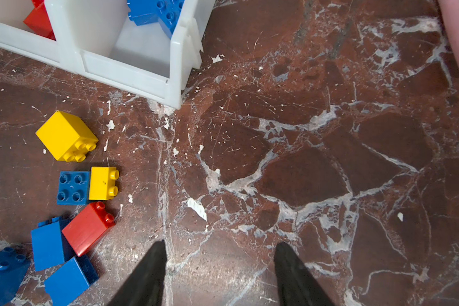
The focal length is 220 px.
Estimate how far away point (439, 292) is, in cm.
20.1
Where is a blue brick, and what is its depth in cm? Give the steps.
Pixel: (53, 251)
Endpoints: (32, 245), (67, 242)
Apparent size = √((67 - 32)² + (245 - 242)²) = 35 px
Physical size ≈ 3.6 cm
Depth = focal length · physical size / apparent size = 220 · 3.6 / 35 = 22.6 cm
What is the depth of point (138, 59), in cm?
25.8
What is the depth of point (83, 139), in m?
0.227
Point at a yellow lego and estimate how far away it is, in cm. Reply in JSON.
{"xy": [68, 139], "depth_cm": 21.9}
